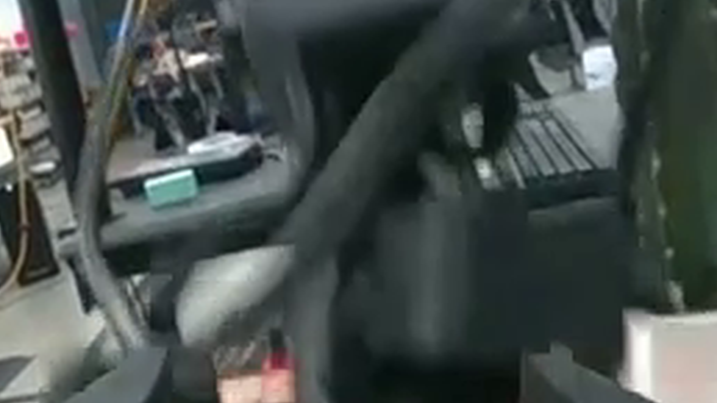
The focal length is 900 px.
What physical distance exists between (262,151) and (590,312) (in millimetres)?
1013

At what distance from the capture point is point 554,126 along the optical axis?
125.7 centimetres

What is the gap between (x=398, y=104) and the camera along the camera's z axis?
0.706 ft

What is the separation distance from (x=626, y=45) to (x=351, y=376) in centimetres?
36.0

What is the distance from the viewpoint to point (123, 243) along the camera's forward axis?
3.369 feet

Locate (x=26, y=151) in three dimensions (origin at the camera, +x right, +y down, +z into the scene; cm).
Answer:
(-177.0, -26.6, 464.3)

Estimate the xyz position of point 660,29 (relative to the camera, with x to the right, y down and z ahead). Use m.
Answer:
(0.158, -0.091, 0.499)

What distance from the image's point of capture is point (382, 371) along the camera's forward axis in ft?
0.696

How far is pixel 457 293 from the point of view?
0.186 meters

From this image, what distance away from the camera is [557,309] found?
0.623ft

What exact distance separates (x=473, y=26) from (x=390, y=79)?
0.022m

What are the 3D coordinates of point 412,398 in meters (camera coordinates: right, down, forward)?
(0.012, 0.047, 0.214)

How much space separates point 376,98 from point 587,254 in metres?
0.061

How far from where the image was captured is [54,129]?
1052 millimetres

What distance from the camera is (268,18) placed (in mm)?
202

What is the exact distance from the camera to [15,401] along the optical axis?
9.955ft
